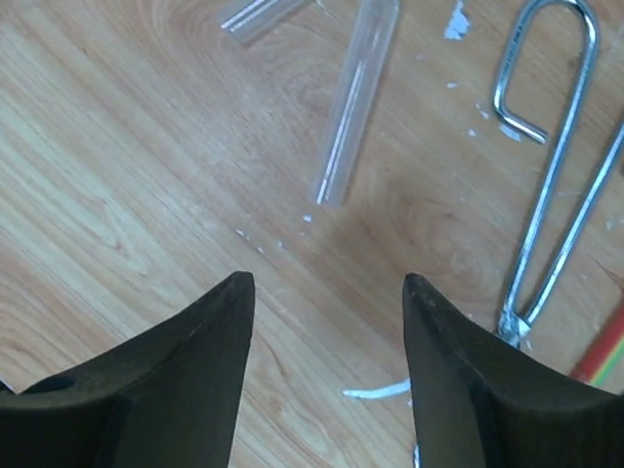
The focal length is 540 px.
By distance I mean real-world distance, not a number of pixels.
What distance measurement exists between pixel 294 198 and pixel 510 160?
79 millimetres

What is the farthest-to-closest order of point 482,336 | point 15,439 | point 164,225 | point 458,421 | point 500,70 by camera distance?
point 164,225, point 500,70, point 482,336, point 458,421, point 15,439

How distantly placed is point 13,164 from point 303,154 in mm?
113

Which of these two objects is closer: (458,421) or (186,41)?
(458,421)

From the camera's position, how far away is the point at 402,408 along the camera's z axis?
20.9 cm

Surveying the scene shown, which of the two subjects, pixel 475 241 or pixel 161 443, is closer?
pixel 161 443

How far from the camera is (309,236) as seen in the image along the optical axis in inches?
7.90

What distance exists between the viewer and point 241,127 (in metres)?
0.196

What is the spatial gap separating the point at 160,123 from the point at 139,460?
151 mm

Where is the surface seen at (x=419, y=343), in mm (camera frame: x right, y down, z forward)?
(23, 23, 113)

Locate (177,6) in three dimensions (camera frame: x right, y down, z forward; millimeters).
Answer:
(-48, -81, 191)

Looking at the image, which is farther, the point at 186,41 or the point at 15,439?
the point at 186,41

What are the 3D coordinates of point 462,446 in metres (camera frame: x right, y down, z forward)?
(0.021, 0.029, 0.073)

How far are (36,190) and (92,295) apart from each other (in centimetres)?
4.6

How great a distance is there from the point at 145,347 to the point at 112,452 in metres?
0.032

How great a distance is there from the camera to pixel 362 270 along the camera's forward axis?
0.657 feet

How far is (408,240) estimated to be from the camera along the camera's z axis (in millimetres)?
195

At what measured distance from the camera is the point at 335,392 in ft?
0.695

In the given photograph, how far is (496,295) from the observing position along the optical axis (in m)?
0.195

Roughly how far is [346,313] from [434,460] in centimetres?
11.0

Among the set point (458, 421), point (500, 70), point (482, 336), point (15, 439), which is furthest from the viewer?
point (500, 70)

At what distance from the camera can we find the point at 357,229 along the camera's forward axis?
0.197 m

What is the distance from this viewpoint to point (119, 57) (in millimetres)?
197
